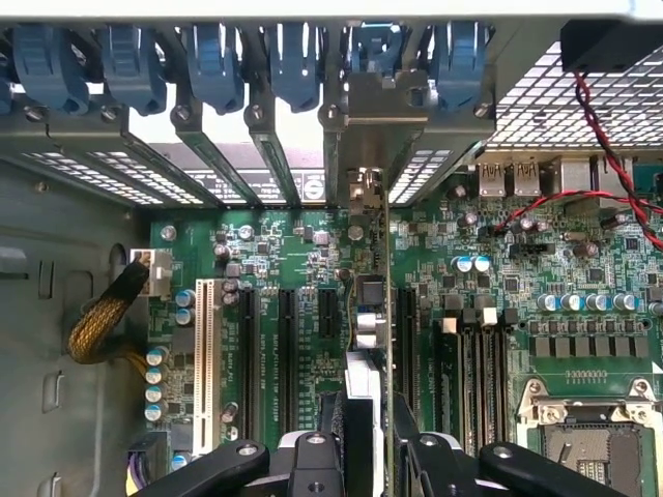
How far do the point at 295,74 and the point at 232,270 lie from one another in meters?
0.14

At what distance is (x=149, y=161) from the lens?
0.14m

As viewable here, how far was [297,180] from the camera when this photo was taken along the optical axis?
0.22 meters

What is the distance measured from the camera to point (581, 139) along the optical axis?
174mm

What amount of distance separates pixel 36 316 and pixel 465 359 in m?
0.19

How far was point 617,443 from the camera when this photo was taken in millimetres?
208

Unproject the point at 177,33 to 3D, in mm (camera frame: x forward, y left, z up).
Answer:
(98, 37, 53)

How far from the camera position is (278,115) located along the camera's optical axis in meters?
0.11

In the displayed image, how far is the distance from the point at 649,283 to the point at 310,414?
0.637 feet

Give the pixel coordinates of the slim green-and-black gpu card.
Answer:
(371, 312)

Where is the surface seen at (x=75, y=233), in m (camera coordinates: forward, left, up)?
(0.167, 0.106, 0.008)

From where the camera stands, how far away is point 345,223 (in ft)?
0.72

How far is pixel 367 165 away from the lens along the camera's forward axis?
14.3 cm

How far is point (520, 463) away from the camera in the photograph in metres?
0.10

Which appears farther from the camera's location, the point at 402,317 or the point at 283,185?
the point at 402,317

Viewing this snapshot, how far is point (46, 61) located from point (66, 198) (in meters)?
0.08

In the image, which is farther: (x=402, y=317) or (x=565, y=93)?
(x=402, y=317)

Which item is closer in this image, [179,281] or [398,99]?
[398,99]
